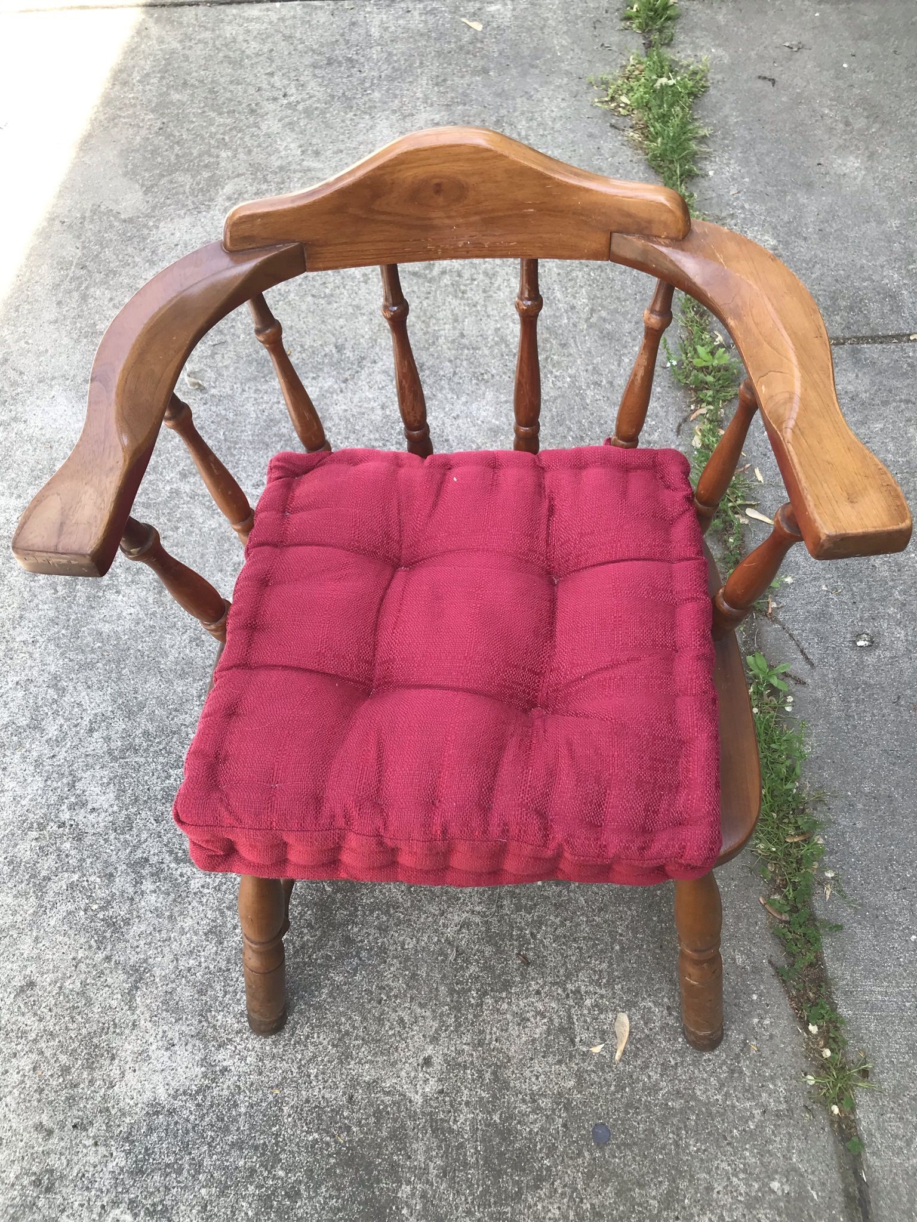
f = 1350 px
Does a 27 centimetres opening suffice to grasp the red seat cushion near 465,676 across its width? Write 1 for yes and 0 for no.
0
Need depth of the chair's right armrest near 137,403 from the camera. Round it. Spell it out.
ninety-eight centimetres
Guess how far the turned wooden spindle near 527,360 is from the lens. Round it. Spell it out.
one hundred sixteen centimetres
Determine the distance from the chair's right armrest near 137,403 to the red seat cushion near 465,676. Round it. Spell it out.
thirty-two centimetres
